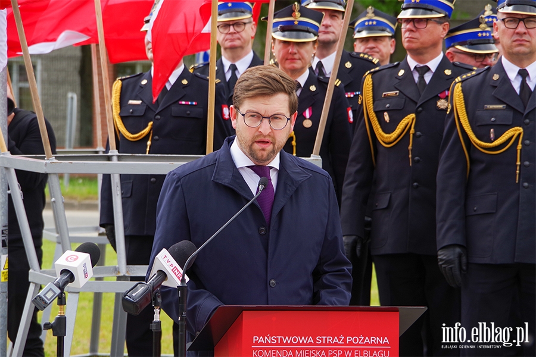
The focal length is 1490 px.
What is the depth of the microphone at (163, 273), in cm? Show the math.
Edges: (192, 242), (130, 314)
Actual size across the line of sight: about 28.7 cm
Size in the image = sqrt((192 - 130)^2 + (314 - 242)^2) = 95 px
Distance = focal length * actual size / size in the image = 1490 * 28.7 / 95 = 450.1 cm
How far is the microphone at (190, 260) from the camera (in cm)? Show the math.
Edges: (266, 176), (181, 279)
Actual size across the line of sight: about 44.8 cm
Size in the image = sqrt((266 - 181)^2 + (279 - 176)^2) = 134 px
Distance = focal length * actual size / size in the image = 1490 * 44.8 / 134 = 498.1 cm
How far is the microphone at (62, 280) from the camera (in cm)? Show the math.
Edges: (87, 242), (42, 310)
Actual size across the line of sight: about 25.0 cm
Size in the image = sqrt((87 - 42)^2 + (310 - 242)^2) = 82 px
Distance = focal length * actual size / size in the image = 1490 * 25.0 / 82 = 454.3 cm
